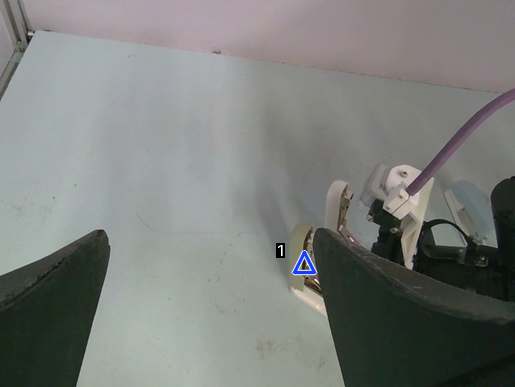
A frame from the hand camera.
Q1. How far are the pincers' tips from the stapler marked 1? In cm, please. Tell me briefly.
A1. About 25.4 centimetres from the stapler marked 1.

